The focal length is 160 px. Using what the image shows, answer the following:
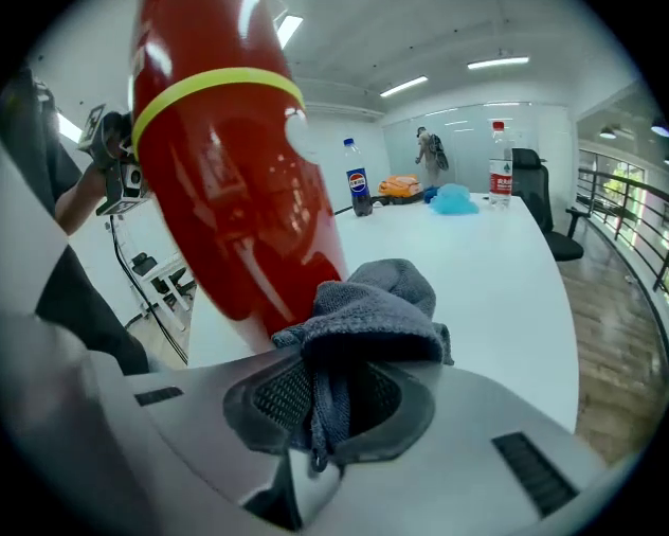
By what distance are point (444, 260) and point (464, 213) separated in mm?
242

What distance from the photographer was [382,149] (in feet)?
14.307

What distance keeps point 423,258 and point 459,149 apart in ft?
16.641

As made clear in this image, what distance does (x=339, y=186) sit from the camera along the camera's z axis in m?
4.072

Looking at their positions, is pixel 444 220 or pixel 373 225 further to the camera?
pixel 373 225

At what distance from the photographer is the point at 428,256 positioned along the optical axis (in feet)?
0.706

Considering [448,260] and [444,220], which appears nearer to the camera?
[448,260]

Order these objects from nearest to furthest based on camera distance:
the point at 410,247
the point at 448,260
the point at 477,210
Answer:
the point at 448,260 → the point at 410,247 → the point at 477,210

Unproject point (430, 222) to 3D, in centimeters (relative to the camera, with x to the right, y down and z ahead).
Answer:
(21.9, -10.2, 32.6)

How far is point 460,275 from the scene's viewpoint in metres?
0.161

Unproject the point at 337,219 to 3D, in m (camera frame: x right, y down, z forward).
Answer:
(0.009, -0.169, 0.543)

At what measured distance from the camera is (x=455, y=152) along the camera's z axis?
299.3cm

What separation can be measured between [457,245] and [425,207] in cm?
28.9

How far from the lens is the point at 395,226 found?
0.359 metres

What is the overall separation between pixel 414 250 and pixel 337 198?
4345mm

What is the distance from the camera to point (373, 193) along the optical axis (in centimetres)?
472.6

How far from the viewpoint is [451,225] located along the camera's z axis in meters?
0.285
